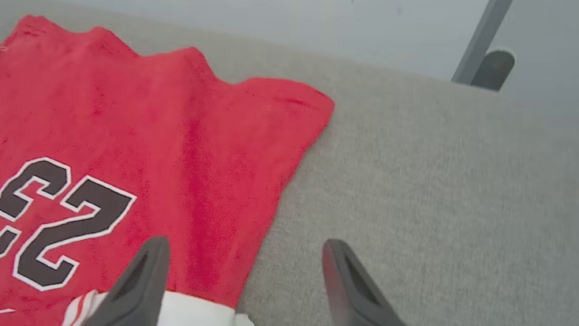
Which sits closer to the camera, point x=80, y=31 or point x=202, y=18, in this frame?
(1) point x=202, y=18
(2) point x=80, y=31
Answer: 2
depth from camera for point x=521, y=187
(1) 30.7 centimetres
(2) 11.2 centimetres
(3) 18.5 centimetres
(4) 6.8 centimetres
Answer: 1
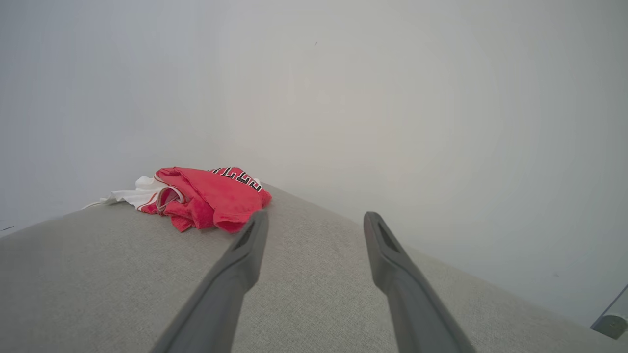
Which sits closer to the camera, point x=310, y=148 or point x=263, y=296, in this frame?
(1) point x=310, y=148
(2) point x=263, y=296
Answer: 2
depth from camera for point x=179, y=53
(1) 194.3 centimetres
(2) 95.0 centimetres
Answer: 2
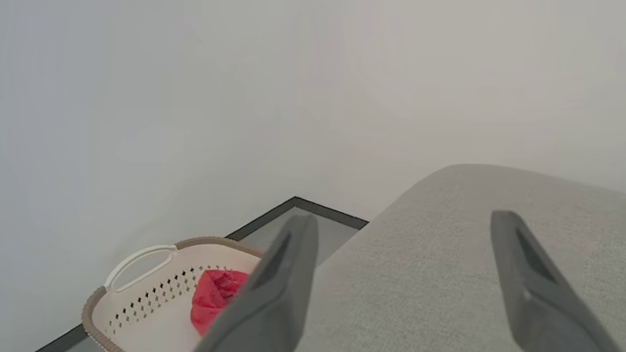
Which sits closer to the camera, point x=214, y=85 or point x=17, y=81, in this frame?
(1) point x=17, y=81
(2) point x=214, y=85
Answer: 1
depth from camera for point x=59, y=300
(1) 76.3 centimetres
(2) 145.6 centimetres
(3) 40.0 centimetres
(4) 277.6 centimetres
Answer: 1
